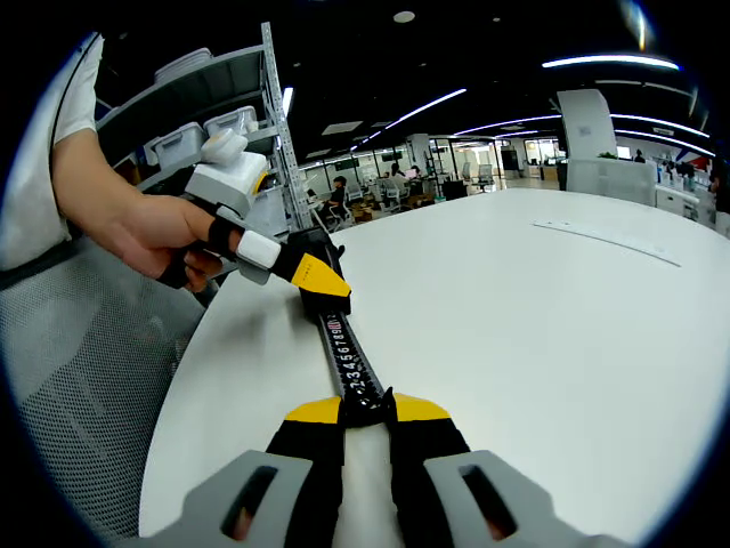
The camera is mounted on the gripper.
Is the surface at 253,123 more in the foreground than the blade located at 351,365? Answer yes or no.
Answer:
No.
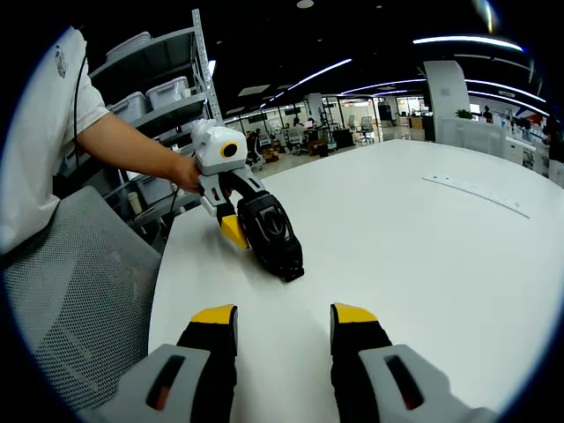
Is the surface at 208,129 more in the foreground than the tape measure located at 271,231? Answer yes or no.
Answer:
No.
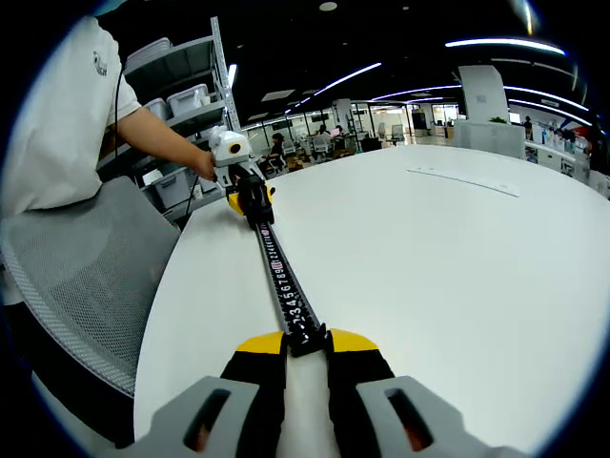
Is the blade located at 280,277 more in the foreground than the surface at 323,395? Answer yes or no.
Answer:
No.
